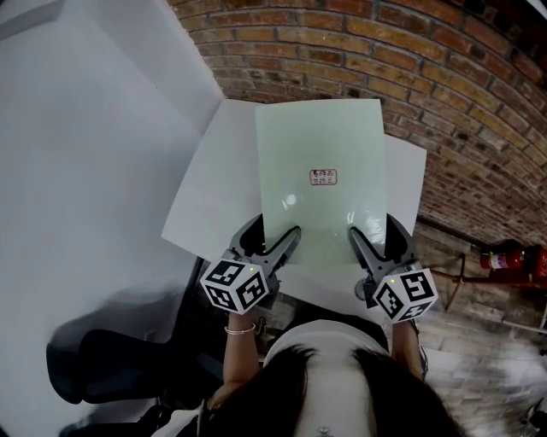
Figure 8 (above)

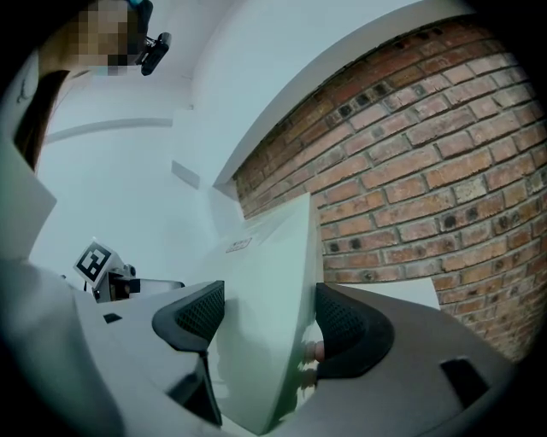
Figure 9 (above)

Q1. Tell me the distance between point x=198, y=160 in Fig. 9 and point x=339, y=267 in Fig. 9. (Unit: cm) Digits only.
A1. 100.6

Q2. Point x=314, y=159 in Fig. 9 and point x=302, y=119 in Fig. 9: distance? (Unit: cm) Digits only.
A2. 16.8

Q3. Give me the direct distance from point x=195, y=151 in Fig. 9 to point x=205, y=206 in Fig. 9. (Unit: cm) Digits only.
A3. 42.1

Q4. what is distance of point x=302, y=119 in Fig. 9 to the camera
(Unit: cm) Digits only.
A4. 41.6

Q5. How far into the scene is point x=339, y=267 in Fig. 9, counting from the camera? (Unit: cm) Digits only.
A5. 41.7

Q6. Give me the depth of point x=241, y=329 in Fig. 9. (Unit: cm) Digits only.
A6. 7.1

